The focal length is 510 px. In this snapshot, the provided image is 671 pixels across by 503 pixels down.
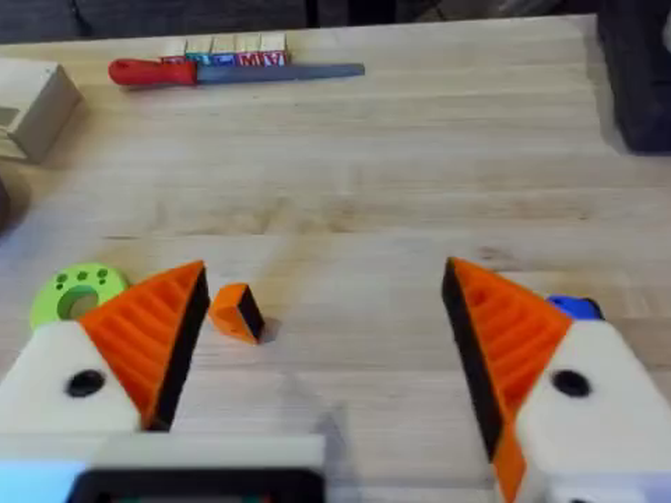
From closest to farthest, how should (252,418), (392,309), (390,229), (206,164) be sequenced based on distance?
1. (252,418)
2. (392,309)
3. (390,229)
4. (206,164)

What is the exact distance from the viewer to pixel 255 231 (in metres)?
0.508

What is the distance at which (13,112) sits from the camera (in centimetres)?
54.4

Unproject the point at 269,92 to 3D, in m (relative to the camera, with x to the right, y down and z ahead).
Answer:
(-0.080, -0.190, 0.605)

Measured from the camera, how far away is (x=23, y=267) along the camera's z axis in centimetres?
49.9

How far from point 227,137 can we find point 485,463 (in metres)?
0.414

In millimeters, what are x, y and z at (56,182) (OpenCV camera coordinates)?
(-308, -77, 552)

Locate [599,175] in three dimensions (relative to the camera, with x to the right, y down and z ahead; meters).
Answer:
(0.264, -0.077, 0.524)

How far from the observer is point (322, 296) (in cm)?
47.0

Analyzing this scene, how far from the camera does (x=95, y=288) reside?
0.462 metres

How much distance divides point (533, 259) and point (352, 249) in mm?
166

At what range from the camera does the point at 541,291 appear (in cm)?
46.5

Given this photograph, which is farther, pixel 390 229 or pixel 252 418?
pixel 390 229

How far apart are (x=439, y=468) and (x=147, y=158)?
0.429 m

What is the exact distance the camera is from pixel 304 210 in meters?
0.518

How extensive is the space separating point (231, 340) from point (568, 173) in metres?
0.371

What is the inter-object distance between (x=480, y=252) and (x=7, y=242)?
47.5 centimetres

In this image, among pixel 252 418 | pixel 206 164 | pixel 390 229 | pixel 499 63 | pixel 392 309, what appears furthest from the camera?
pixel 499 63

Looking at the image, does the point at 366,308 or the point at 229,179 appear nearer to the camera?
the point at 366,308

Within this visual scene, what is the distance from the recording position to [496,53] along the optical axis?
61.8 centimetres

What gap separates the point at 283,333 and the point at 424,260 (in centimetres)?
14.8

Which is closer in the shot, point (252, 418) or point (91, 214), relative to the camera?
point (252, 418)

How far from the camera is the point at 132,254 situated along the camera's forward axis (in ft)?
1.642
